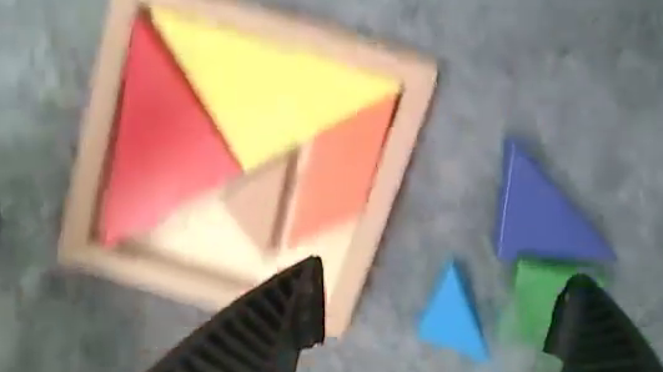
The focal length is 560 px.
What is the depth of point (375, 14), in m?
0.212
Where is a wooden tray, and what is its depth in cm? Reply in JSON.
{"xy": [415, 106], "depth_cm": 21.1}
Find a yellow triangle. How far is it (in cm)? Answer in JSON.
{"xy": [264, 94], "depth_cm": 21.3}
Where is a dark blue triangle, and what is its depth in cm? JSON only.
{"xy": [535, 214], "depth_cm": 22.0}
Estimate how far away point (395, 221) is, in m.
0.232
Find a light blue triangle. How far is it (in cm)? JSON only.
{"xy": [456, 312], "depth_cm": 23.1}
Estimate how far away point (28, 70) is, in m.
0.222
